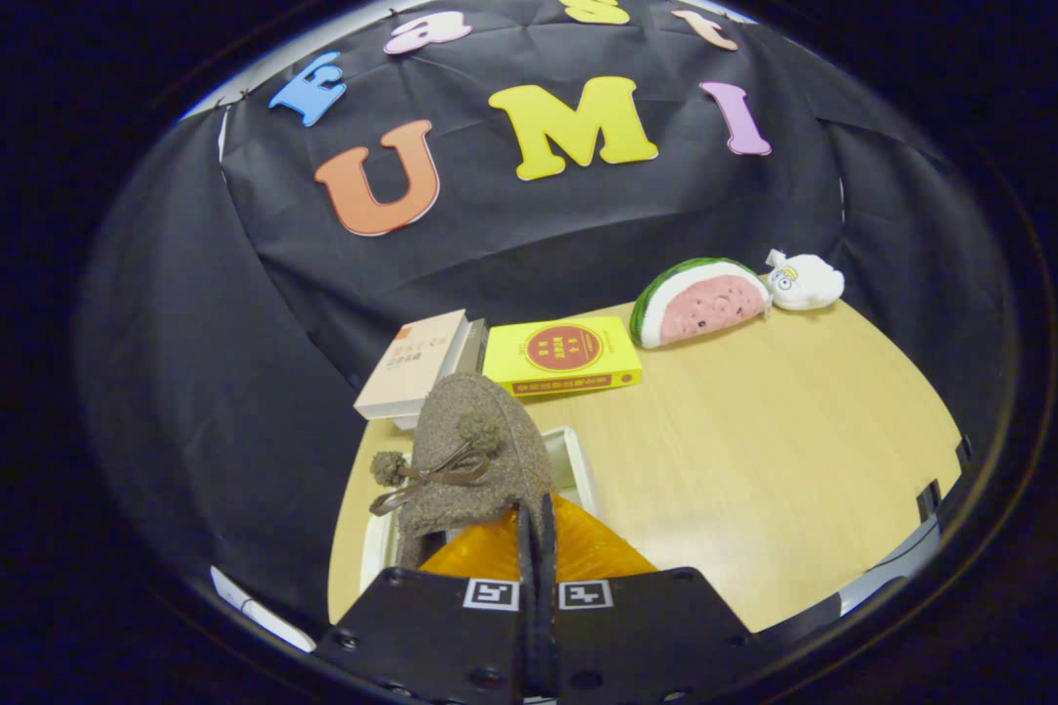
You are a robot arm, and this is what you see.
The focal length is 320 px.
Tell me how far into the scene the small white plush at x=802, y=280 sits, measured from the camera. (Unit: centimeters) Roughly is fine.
50 cm

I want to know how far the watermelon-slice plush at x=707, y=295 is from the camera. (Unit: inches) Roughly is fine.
21 in

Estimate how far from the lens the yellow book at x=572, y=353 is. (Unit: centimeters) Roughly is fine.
54 cm

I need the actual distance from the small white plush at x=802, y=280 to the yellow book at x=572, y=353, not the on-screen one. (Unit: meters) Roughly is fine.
0.55 m

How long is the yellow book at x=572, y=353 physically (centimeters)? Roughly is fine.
26 cm

